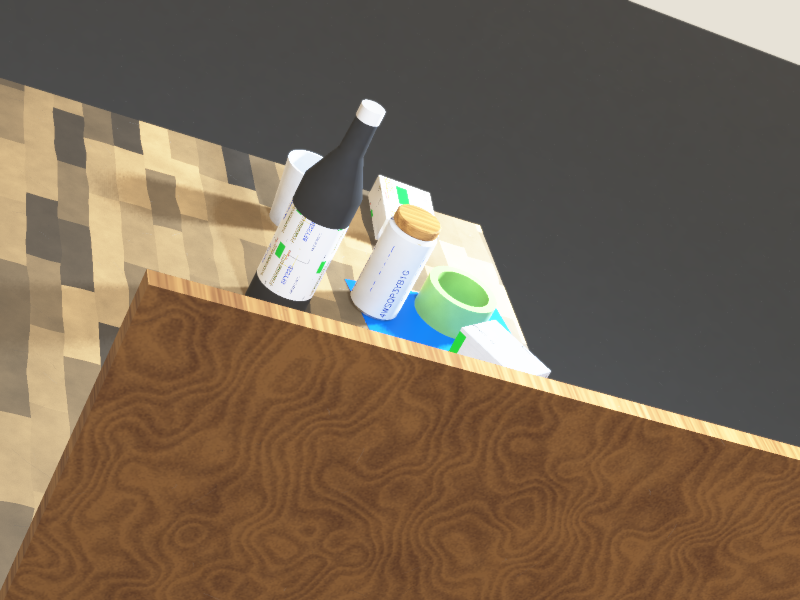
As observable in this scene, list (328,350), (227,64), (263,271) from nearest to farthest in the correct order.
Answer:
(328,350)
(263,271)
(227,64)

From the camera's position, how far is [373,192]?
251.5 cm

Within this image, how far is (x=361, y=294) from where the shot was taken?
2247mm

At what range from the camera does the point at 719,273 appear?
531.5cm

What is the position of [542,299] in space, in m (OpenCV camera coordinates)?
(0.379, -0.001, 4.653)

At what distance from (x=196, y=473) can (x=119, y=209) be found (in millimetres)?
872

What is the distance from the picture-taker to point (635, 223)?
533.9cm

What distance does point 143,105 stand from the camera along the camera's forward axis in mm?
4538

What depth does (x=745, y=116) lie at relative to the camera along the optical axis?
662.5cm

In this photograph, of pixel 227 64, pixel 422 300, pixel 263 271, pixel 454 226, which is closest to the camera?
pixel 263 271

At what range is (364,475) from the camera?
55.95 inches

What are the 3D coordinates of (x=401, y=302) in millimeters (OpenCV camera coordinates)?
(2, 3, 2254)

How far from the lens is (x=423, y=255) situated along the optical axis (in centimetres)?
221.1

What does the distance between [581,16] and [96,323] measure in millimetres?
4983

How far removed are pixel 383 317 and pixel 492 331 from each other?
299mm

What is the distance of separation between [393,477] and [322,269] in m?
0.721

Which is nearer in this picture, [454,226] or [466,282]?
[466,282]

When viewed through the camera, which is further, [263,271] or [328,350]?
[263,271]

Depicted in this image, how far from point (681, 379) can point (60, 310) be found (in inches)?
114.32

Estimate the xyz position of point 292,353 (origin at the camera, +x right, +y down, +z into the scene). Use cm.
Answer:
(-8.2, 4.1, 133.4)

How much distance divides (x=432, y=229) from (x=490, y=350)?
30.1 centimetres

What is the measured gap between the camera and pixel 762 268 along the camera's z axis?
549.6 cm
